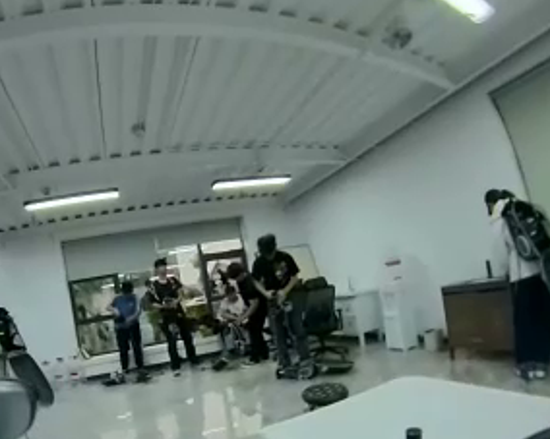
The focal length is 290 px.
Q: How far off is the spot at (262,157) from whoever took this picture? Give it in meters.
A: The depth is 4.120 m.
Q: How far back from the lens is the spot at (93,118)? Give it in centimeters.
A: About 242.0 cm.
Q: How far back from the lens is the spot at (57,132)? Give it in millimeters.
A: 2341 mm from the camera.
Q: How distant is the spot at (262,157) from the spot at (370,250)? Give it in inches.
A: 82.5 in
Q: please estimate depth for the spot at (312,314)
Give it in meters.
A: Looks like 3.974 m.
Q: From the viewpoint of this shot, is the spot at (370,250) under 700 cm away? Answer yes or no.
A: Yes.
